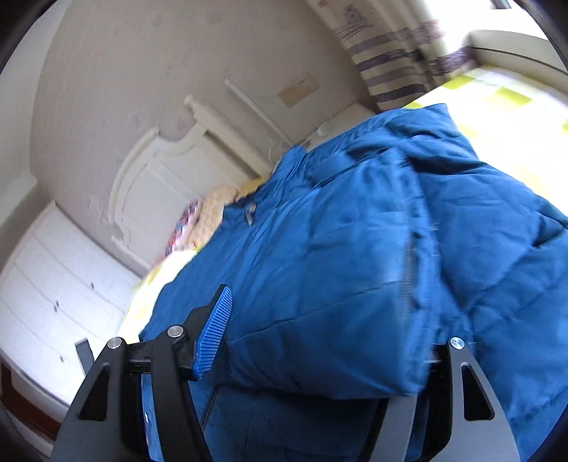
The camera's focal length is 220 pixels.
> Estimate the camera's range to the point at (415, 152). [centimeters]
roughly 12.6 centimeters
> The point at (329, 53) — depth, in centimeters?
roughly 69.1 centimeters
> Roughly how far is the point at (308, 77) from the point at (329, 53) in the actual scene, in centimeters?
roughly 15.5 centimeters
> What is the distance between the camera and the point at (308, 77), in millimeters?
roughly 780 millimeters
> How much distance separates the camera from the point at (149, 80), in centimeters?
roughly 74.2 centimeters
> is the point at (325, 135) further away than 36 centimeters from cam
yes
